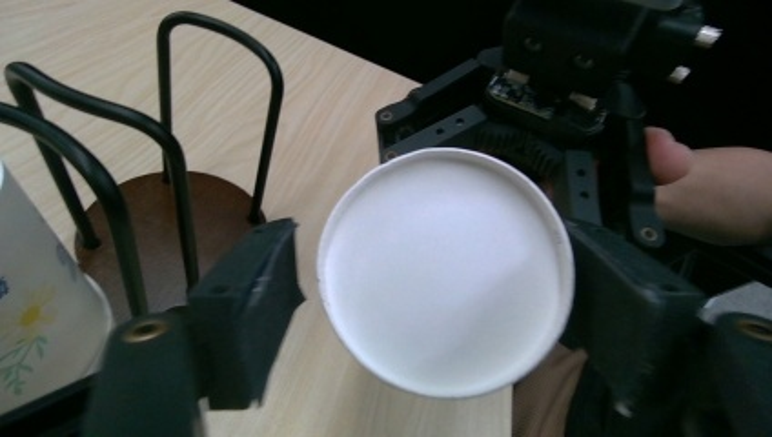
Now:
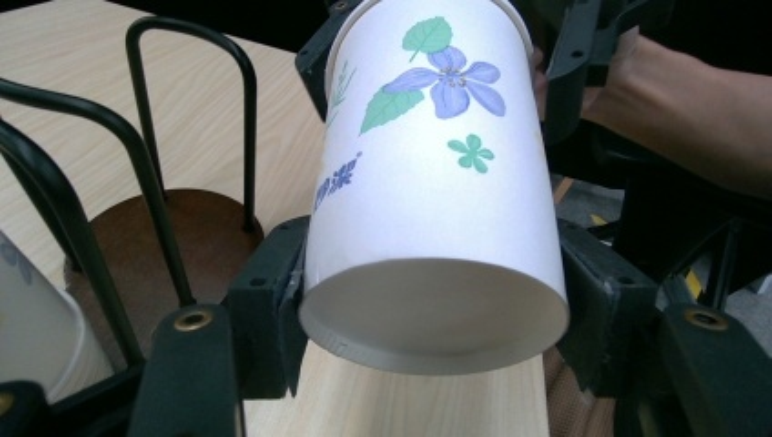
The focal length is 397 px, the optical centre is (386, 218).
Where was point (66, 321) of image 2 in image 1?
[98, 311]
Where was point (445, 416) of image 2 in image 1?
[422, 413]
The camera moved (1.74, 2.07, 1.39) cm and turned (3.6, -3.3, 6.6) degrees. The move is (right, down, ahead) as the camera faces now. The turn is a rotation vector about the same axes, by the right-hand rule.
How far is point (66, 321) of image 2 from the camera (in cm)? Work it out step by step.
Match in image 1: (98, 311)
Lens distortion: small
With the camera's turn undone = (98, 311) rotated by (-3.6, 3.3, -6.6) degrees = (140, 364)
Disparity in x = 140 - 66 = 74 px
Pixels from centre = 140 - 386 = -246 px
Depth = (focal length × move right - pixels from centre × move ahead) / disparity = (397 × 1.74 - (-246) × 1.39) / 74 = (690.78 - (-341.94)) / 74 = 1032.72 / 74 = 14.0 cm
